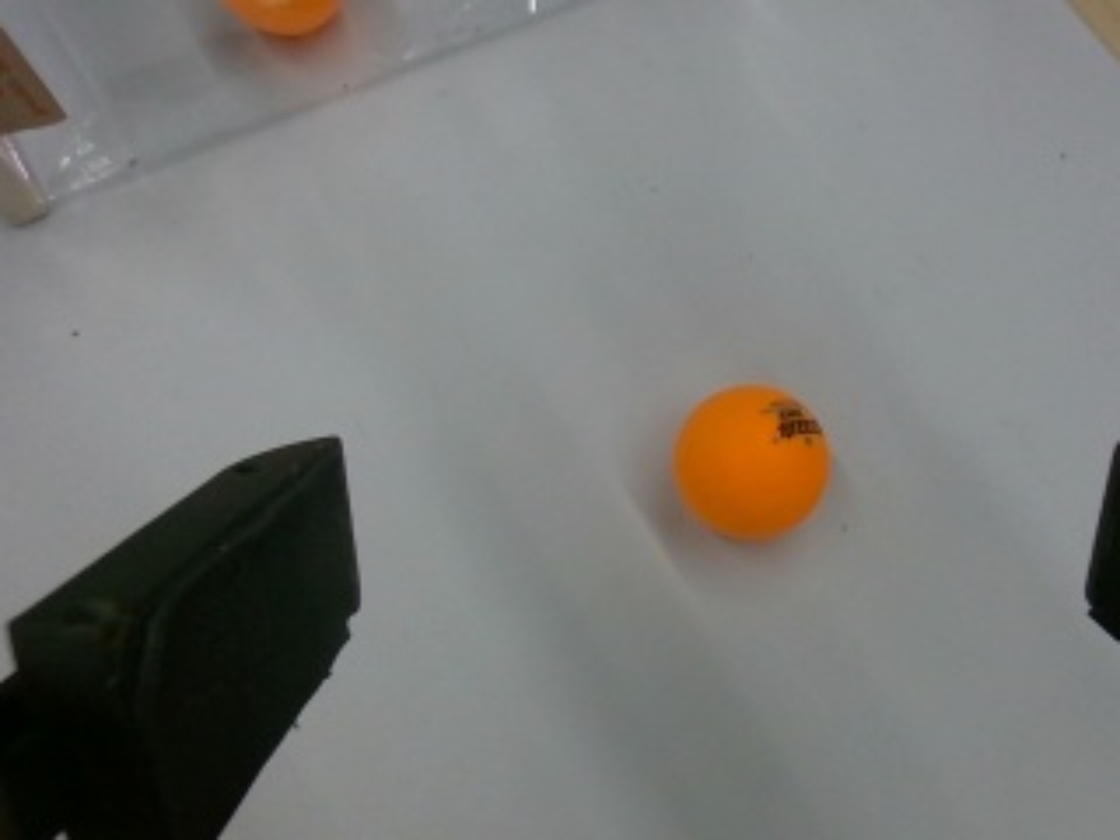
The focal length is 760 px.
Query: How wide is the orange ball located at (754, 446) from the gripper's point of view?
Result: I'd put it at 3.8 centimetres.
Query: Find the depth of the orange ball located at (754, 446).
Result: Roughly 18.1 centimetres from the viewpoint.
